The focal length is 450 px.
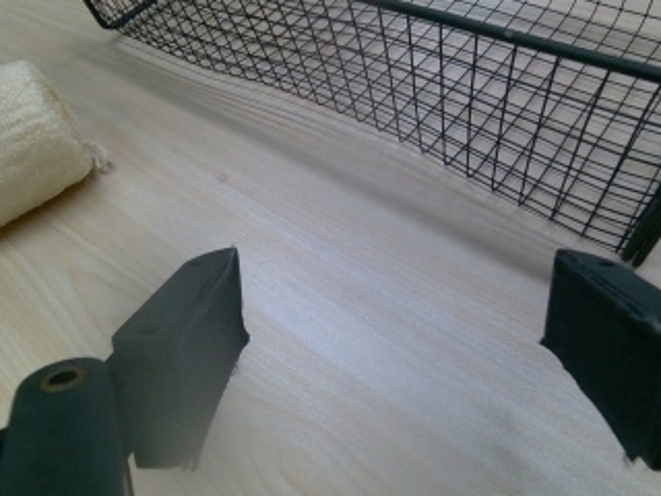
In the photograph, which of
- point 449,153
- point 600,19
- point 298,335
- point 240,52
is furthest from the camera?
point 240,52

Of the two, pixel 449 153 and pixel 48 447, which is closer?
pixel 48 447

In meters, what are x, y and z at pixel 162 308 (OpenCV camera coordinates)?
(-0.028, 0.010, 0.075)

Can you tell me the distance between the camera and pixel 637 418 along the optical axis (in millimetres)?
72

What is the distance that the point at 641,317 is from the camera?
0.228ft

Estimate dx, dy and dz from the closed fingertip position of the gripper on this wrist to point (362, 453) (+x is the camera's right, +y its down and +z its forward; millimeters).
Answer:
(-5, 57, 31)

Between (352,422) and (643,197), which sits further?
(643,197)

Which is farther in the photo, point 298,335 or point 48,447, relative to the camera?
point 298,335

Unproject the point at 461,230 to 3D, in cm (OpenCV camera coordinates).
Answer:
(5.4, -0.7, 18.1)

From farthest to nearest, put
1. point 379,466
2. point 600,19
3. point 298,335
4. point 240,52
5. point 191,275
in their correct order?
point 240,52 → point 600,19 → point 298,335 → point 379,466 → point 191,275

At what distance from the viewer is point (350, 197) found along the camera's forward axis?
0.203m

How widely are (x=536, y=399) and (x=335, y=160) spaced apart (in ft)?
0.447

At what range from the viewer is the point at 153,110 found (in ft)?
0.896

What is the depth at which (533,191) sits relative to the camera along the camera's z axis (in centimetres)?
18.6

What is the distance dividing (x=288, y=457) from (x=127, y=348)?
0.098 metres

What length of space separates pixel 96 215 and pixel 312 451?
16.3 cm

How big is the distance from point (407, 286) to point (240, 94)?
16.2 cm

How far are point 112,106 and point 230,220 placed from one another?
138 millimetres

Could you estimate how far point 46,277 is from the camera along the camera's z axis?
21.4cm

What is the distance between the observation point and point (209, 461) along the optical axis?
151 millimetres

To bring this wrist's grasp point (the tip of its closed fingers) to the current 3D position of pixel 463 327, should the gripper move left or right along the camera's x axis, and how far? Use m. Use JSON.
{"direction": "right", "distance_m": 0.033}

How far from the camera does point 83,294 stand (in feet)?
0.670

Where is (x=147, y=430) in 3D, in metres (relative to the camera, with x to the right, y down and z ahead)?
(-0.028, 0.028, 0.070)

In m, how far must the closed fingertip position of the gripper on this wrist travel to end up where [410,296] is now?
0.061

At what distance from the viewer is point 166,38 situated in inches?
12.50

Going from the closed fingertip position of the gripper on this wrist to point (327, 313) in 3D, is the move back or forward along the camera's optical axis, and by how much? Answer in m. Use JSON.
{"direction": "forward", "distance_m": 0.062}
